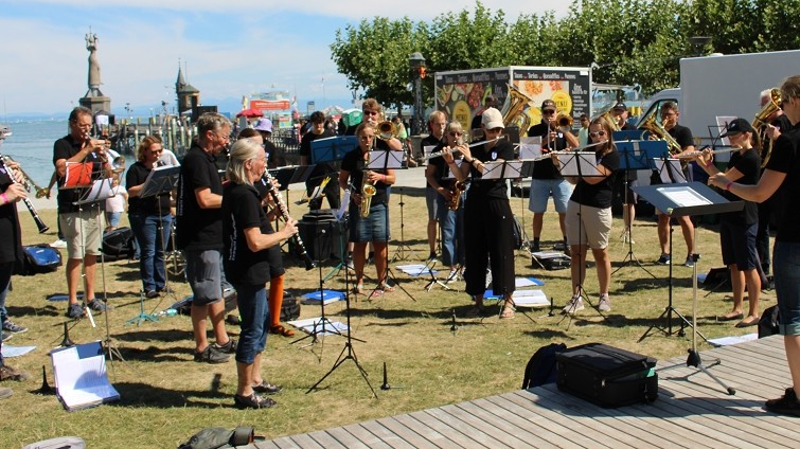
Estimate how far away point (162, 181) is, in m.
7.199
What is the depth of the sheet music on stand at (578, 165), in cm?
735.2
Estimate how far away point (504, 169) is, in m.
7.359
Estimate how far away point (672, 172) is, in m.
7.836
